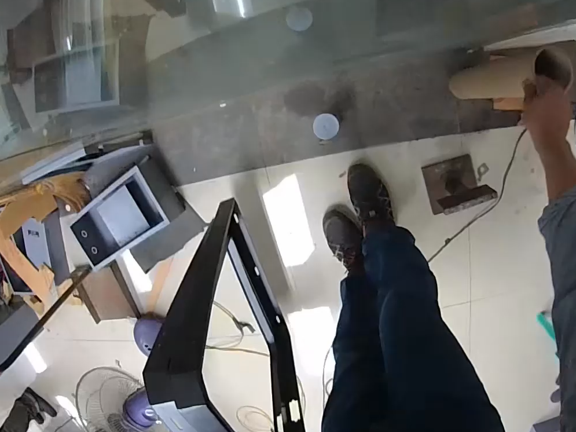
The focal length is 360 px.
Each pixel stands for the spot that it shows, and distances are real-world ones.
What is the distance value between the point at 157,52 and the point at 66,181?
1.843 ft

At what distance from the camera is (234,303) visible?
4.122ft

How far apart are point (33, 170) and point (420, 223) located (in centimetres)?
121.0

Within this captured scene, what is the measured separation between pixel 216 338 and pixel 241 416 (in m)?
0.48

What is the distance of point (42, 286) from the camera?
1.24 metres

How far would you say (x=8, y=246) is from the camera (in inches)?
46.00

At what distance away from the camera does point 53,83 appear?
95.1 centimetres

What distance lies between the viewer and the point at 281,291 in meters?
1.20

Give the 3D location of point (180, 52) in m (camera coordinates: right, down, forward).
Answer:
(-0.348, -0.502, 0.996)

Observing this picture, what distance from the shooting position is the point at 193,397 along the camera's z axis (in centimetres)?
34.9

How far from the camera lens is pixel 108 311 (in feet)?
4.28

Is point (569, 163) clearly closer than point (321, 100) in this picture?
Yes

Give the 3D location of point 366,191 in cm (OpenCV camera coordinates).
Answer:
(22.7, -7.1, 101.9)

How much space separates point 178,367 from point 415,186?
34.40 inches

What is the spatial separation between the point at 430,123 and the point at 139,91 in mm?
917

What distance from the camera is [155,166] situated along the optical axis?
1105mm

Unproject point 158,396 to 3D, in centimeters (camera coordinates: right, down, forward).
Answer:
(-15.8, 20.9, 36.3)

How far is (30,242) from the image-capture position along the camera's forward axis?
1168 mm

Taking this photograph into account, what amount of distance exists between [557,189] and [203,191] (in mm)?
962
